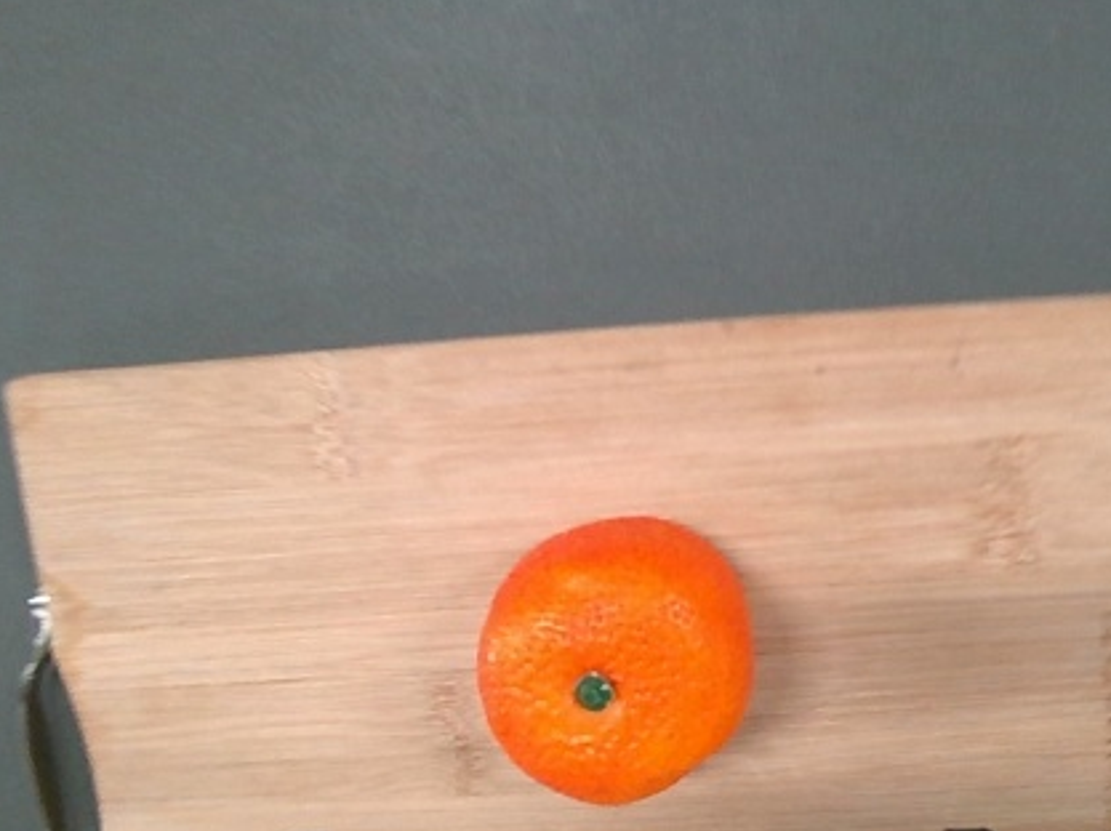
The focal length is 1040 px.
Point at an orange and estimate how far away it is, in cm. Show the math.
Position in the image: (616, 656)
Edges: (616, 518), (616, 803)
Apparent size = 803 - 518 = 285 px
Physical size: about 6.9 cm
Depth = focal length * physical size / apparent size = 1040 * 6.9 / 285 = 25.2 cm
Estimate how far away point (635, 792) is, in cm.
24.7
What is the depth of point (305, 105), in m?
0.284
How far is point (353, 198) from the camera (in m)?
0.287
